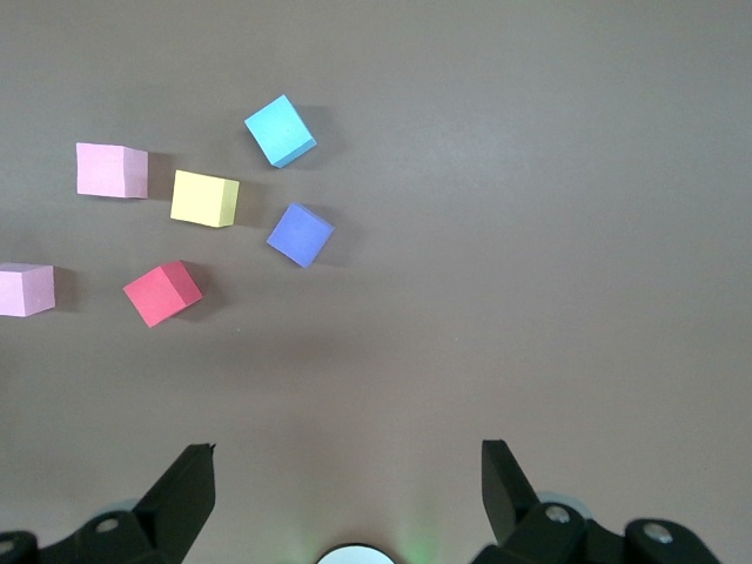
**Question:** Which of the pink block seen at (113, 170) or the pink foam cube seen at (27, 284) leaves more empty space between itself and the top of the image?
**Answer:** the pink foam cube

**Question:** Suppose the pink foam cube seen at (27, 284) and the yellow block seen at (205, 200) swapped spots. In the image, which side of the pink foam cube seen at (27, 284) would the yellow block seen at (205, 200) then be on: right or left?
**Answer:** left

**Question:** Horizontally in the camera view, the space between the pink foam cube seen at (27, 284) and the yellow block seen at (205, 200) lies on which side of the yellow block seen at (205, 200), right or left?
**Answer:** left

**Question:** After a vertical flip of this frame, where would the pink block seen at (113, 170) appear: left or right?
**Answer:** left

